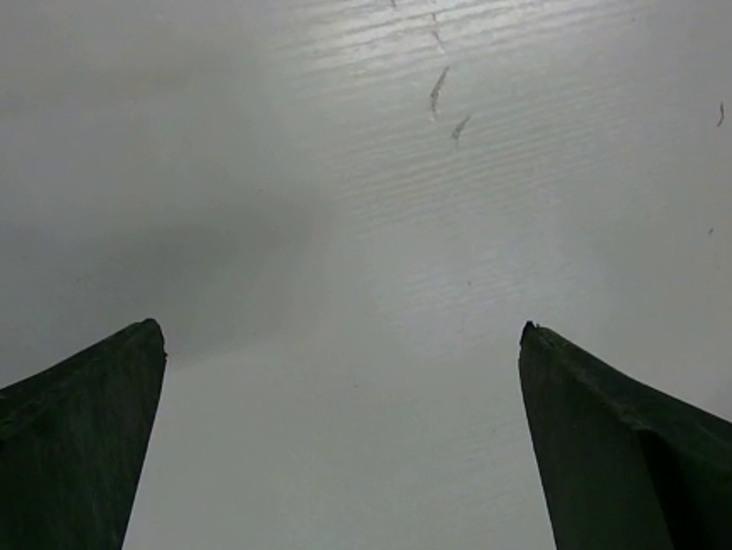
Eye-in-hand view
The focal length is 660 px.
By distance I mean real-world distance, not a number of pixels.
range pixel <522, 501> to pixel <680, 270> - 131 millimetres
range pixel <459, 348> to pixel <398, 446> - 51 millimetres
range pixel <518, 264> to pixel <456, 490> - 111 millimetres
pixel <171, 140> distance to camera - 217 millimetres
closer to viewer pixel <522, 501> vs pixel <518, 264> - pixel <518, 264>
pixel <456, 490> depth value - 305 millimetres
viewer distance to pixel <459, 348> - 277 millimetres
